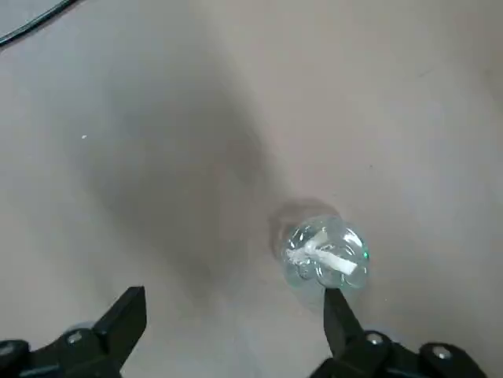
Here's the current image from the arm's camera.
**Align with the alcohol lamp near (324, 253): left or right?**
Right.

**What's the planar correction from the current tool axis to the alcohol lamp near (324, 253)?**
3.0 inches right, 1.0 inches down.

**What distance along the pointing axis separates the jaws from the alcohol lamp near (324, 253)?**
5.5 inches.

